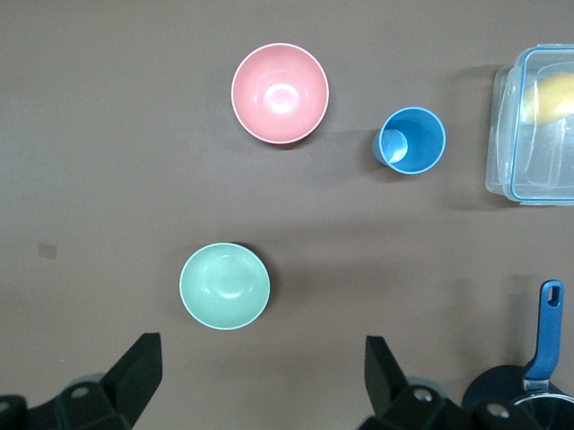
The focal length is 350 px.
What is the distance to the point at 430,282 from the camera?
0.560 metres

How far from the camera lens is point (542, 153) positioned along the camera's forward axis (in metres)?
0.497

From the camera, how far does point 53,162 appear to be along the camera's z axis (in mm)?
549

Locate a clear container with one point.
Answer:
(538, 125)

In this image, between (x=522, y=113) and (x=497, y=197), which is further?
(x=497, y=197)

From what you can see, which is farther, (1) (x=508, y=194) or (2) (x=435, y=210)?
(2) (x=435, y=210)

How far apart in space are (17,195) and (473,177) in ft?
2.387

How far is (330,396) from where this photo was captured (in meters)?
0.591

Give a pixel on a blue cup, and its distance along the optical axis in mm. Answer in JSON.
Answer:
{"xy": [410, 141], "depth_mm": 520}

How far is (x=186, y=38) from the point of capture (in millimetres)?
521

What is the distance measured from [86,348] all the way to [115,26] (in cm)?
52.6

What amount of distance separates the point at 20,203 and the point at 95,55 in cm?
26.8

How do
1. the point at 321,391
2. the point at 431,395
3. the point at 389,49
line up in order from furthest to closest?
the point at 321,391 → the point at 389,49 → the point at 431,395

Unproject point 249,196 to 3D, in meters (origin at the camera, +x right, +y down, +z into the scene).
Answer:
(-0.062, -0.031, 0.551)

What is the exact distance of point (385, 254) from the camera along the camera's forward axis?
556 millimetres

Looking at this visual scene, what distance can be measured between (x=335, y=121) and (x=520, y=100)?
0.243 metres

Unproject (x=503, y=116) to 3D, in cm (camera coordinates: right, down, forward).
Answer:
(29.4, -13.7, 47.3)

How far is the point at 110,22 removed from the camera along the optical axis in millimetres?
520

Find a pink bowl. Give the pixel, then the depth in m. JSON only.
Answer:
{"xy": [279, 92], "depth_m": 0.517}

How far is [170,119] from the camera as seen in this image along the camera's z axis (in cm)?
53.7
